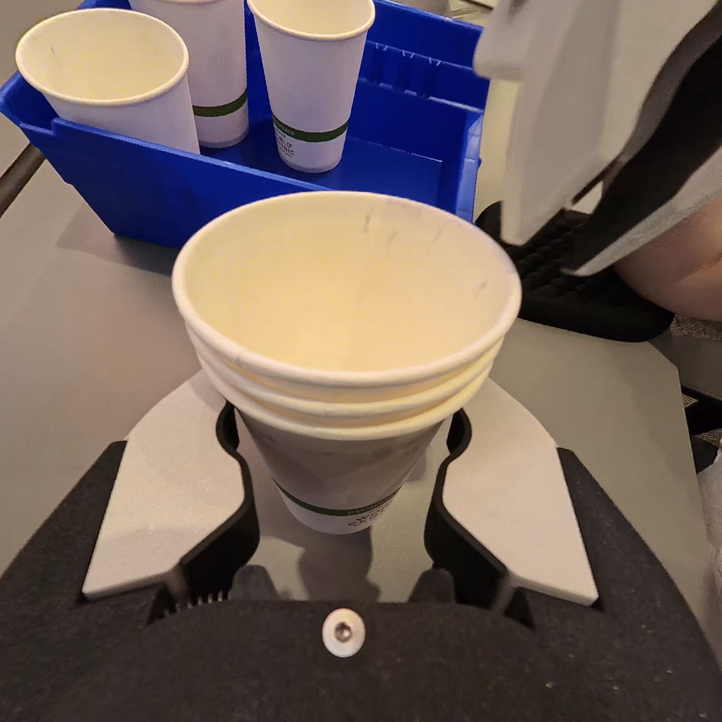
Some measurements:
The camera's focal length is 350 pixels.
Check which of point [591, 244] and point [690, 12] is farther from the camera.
Point [591, 244]
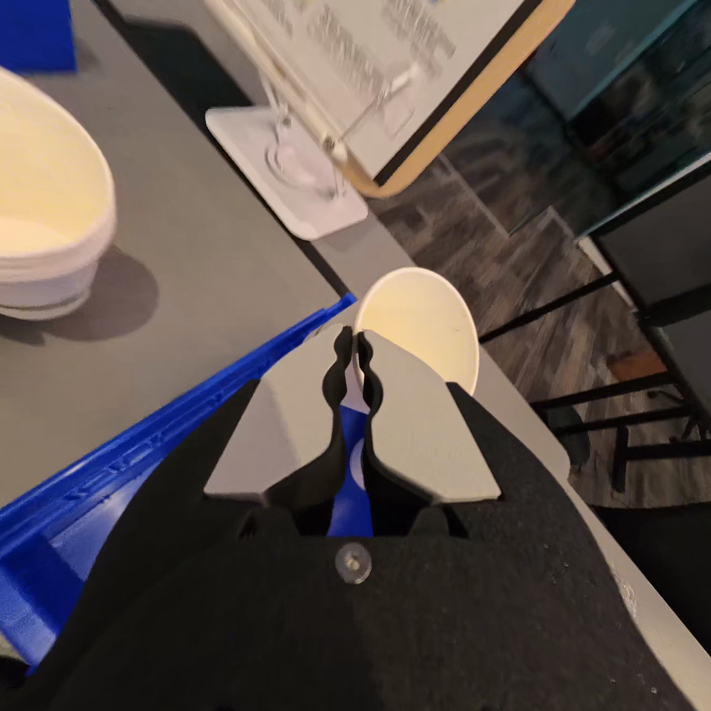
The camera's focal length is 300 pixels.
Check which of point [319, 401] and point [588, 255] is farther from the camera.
Point [588, 255]
